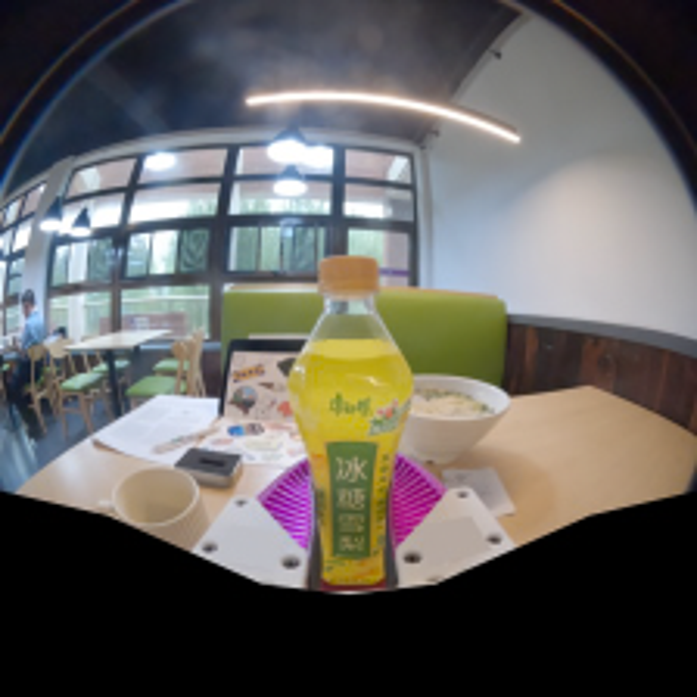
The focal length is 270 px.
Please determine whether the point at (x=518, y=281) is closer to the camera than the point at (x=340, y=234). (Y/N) Y
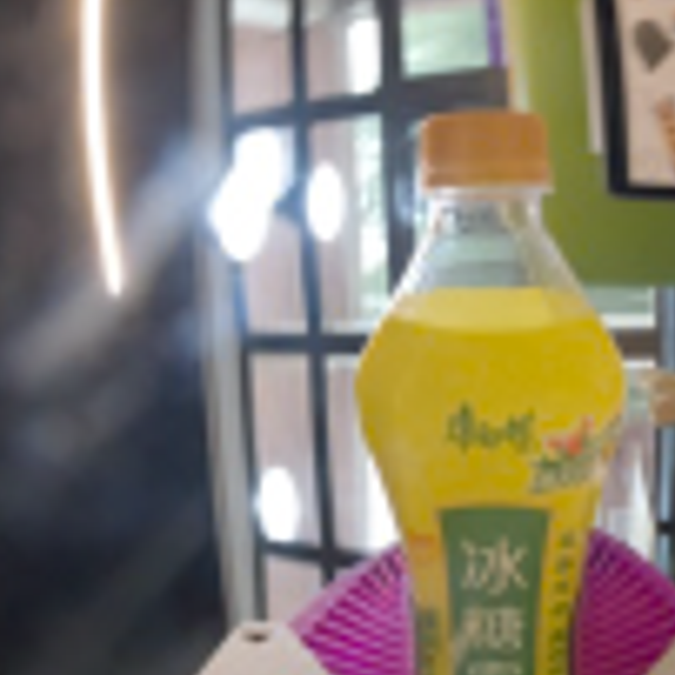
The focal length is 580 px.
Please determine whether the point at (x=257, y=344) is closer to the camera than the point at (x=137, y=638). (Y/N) N
